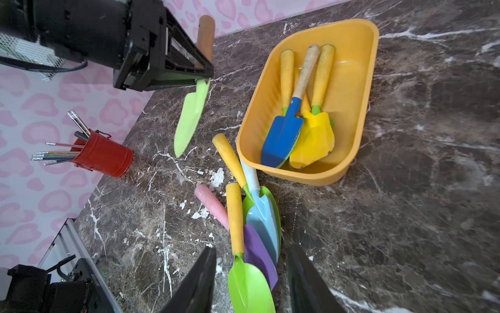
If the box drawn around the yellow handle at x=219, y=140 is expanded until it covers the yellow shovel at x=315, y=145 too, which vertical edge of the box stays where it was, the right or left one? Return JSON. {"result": "left"}
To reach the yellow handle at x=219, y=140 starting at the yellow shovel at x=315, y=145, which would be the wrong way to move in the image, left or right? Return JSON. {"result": "right"}
